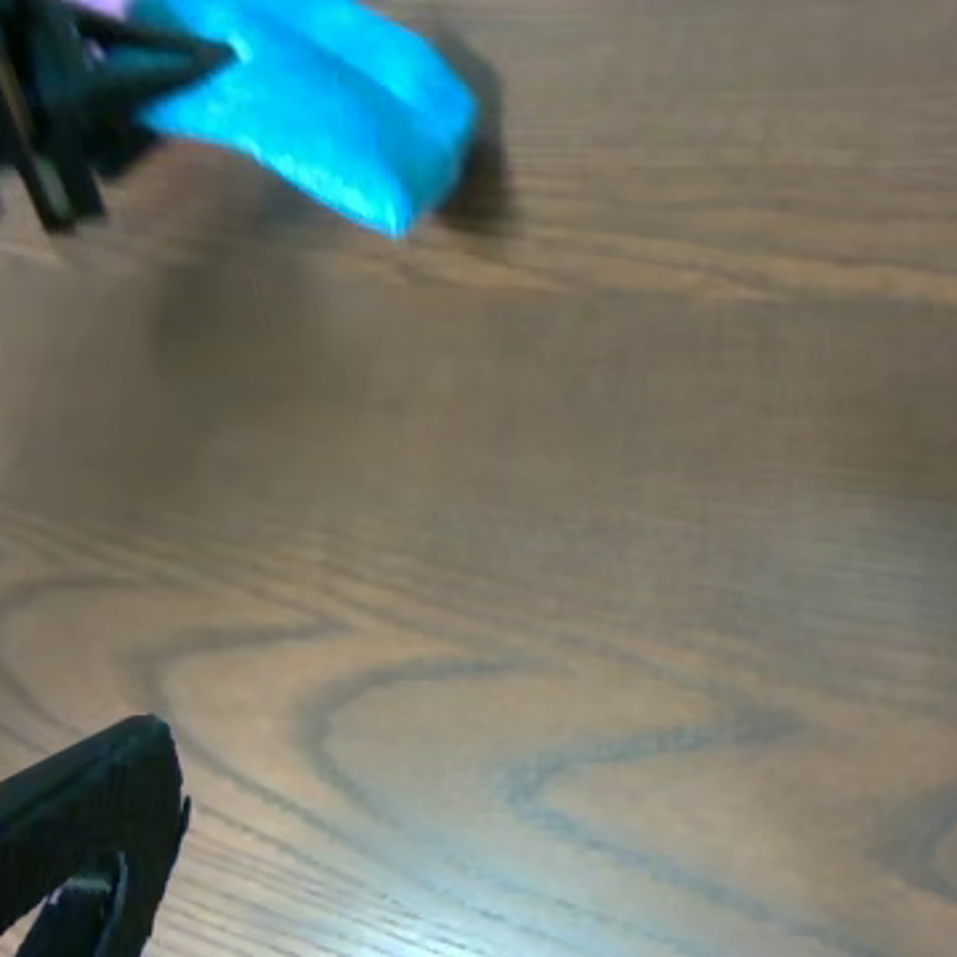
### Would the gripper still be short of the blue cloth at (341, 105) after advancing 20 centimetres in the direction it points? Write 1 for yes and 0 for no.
1

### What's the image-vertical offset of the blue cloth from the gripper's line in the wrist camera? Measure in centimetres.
6.2 up

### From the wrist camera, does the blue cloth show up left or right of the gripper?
left

